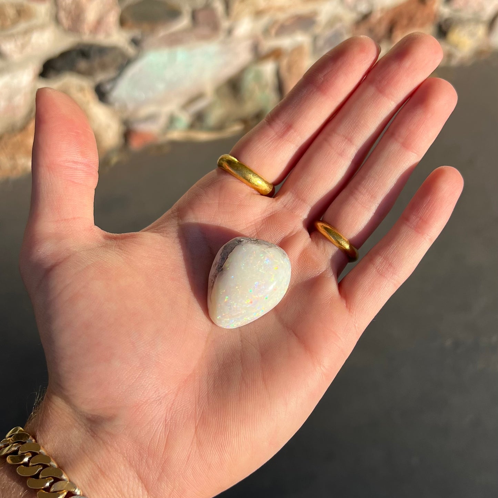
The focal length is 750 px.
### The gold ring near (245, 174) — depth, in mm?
I'd say 275 mm.

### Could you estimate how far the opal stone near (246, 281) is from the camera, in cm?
Around 25.7 cm.

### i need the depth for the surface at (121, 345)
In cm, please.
It's 23.8 cm away.

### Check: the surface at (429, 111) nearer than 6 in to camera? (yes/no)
No

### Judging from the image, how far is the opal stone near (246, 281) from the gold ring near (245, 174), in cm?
About 4.2 cm.

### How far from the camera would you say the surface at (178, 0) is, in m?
Roughly 0.345 m from the viewpoint.

